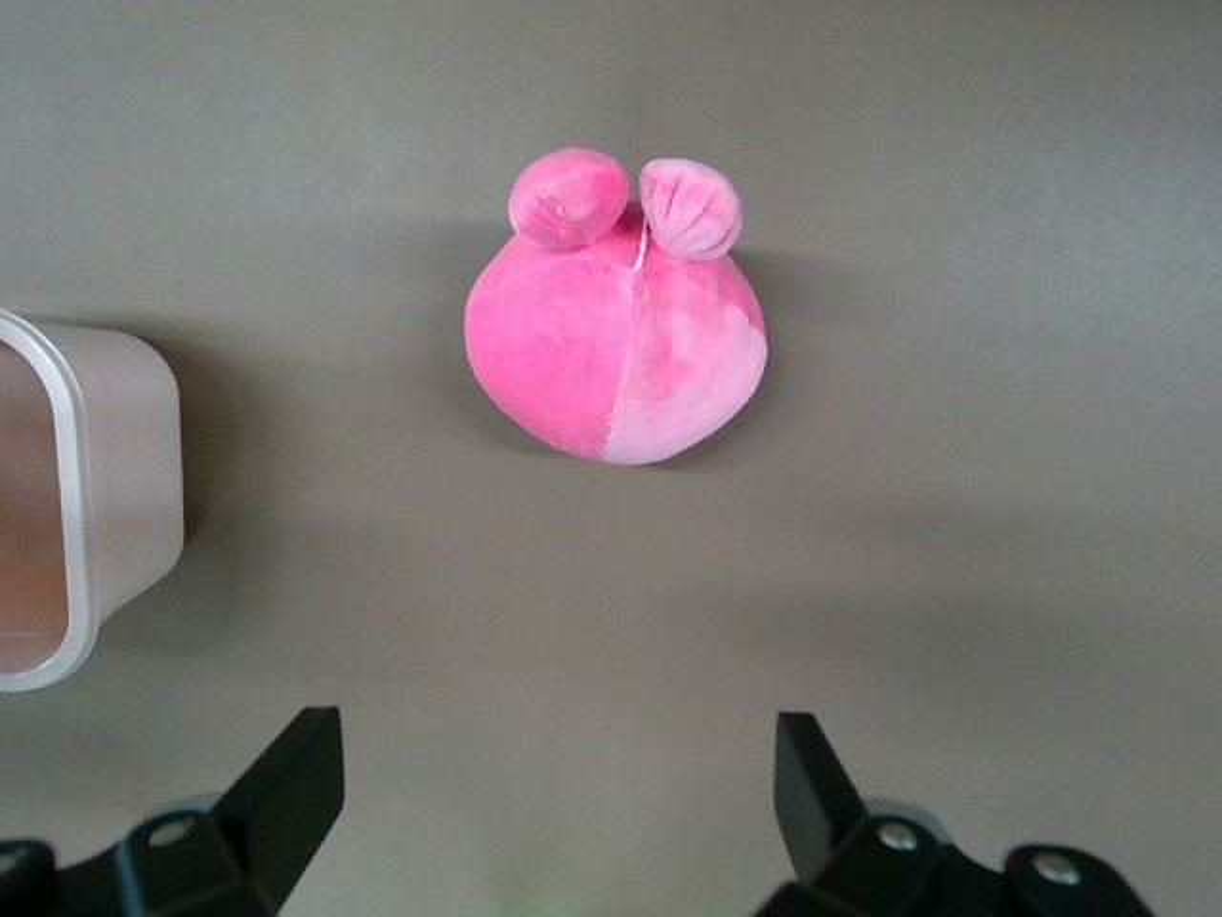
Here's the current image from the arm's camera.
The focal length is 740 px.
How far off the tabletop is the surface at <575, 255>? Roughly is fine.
14 cm
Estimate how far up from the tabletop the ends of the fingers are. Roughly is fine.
39 cm
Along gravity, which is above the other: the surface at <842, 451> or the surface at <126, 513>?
the surface at <126, 513>
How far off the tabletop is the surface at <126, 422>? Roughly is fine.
9 cm
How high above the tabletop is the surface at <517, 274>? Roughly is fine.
12 cm
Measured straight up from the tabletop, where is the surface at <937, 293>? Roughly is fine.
0 cm
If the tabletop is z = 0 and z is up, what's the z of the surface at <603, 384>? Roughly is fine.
13 cm
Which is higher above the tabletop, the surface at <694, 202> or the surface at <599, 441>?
the surface at <694, 202>
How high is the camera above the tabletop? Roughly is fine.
54 cm
